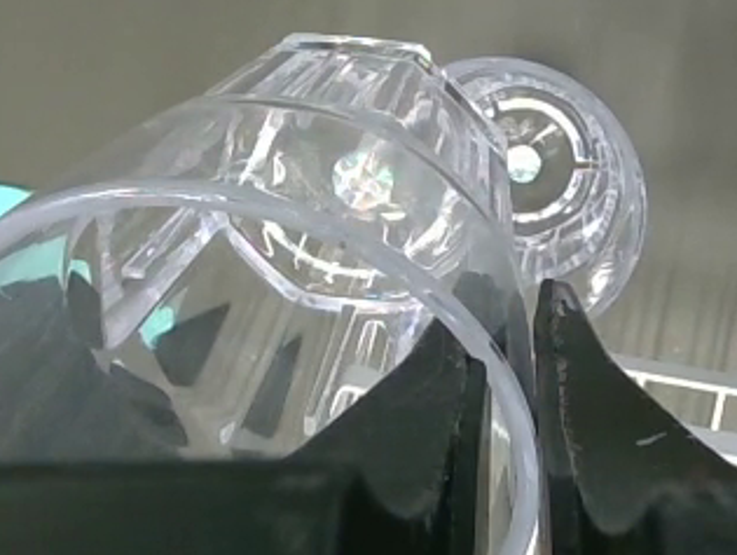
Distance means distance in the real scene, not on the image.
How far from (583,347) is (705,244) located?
0.764 ft

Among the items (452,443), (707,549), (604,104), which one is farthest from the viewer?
(604,104)

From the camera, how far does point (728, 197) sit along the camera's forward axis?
12.39 inches

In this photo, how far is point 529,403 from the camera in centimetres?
11.0

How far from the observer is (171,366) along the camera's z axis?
0.168 meters

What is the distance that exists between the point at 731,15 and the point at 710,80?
0.94 inches

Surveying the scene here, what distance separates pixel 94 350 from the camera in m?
0.160

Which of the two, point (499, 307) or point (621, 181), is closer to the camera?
point (499, 307)

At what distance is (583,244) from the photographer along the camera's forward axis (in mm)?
331

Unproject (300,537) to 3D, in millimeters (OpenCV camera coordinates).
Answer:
(-2, 10, 36)

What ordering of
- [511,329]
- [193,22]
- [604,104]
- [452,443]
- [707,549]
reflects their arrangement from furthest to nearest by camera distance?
[193,22]
[604,104]
[511,329]
[452,443]
[707,549]

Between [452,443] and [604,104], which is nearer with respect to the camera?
[452,443]

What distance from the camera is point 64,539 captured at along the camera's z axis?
36 millimetres

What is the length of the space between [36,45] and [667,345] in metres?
0.268

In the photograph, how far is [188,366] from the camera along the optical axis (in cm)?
17.0

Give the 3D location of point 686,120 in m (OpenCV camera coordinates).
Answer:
(0.113, -0.056, 0.311)

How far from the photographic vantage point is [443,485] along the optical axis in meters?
0.073

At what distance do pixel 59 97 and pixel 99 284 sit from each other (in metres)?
0.234

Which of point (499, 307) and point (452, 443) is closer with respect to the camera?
point (452, 443)

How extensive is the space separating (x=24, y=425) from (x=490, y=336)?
76 millimetres

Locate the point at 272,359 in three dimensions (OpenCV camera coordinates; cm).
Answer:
(-1.7, 1.5, 17.6)

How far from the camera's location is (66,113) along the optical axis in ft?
1.222
